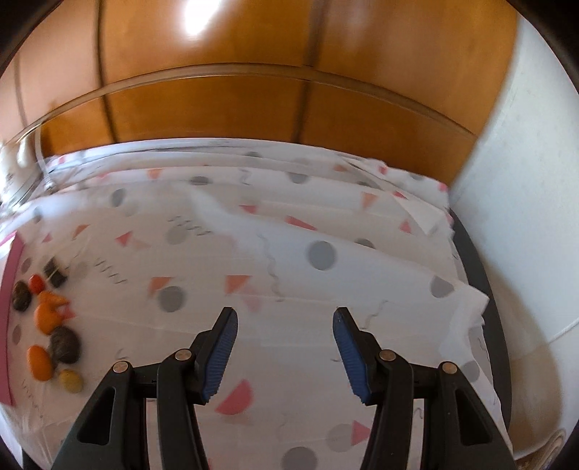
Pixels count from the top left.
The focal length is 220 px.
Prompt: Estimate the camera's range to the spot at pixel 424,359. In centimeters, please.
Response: about 18.7 centimeters

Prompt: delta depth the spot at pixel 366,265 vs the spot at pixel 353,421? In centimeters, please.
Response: about 5.9 centimeters

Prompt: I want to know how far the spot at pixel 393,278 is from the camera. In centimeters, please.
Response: about 20.5 centimeters

